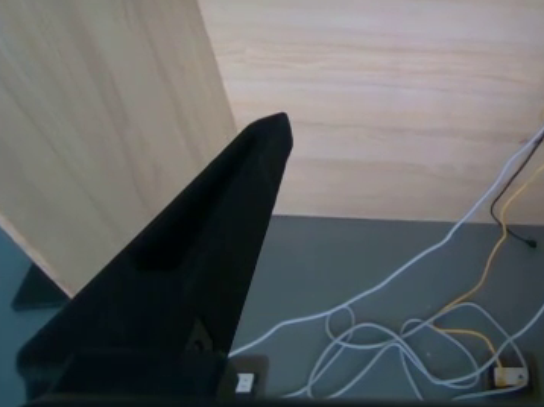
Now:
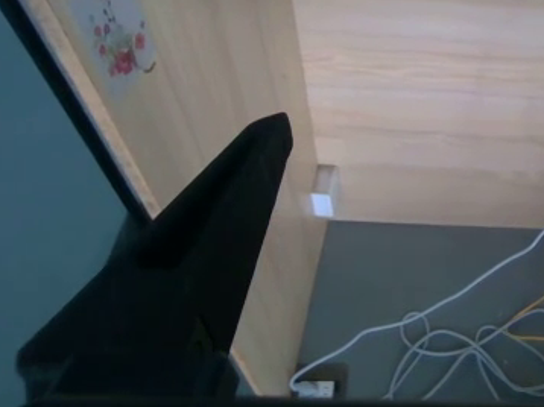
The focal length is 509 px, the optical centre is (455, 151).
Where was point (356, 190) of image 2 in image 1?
[287, 183]
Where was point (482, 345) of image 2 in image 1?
[405, 338]
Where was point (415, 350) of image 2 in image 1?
[338, 342]
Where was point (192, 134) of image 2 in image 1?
[28, 114]
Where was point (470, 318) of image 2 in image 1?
[395, 310]
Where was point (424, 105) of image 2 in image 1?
[341, 97]
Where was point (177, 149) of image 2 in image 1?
[2, 128]
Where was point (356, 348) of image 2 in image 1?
[280, 339]
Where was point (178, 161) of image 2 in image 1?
[5, 140]
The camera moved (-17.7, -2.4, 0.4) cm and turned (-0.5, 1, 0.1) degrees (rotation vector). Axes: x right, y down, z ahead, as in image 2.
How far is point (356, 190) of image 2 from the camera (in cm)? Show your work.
Same point in image 1: (287, 183)
Lens distortion: small
Without the rotation = (287, 183) rotated by (0.5, -1, -0.1) degrees = (277, 179)
Disparity in x = 277 − 356 = -79 px
Pixels from centre = 277 − 455 = -178 px
Depth = (focal length × move right − pixels from centre × move ahead) ÷ disparity = (509 × (-17.7) − (-178) × 0.4) ÷ (-79) = (-9009.3 − (-71.2)) ÷ (-79) = -8938.1 ÷ (-79) = 113.1 cm
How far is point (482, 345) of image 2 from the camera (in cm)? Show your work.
Same point in image 1: (405, 338)
Lens distortion: small
Without the rotation = (405, 338) rotated by (0.5, -1, -0.1) degrees = (397, 333)
Disparity in x = 397 − 482 = -85 px
Pixels from centre = 397 − 455 = -58 px
Depth = (focal length × move right − pixels from centre × move ahead) ÷ disparity = (509 × (-17.7) − (-58) × 0.4) ÷ (-85) = (-9009.3 − (-23.2)) ÷ (-85) = -8986.1 ÷ (-85) = 105.7 cm
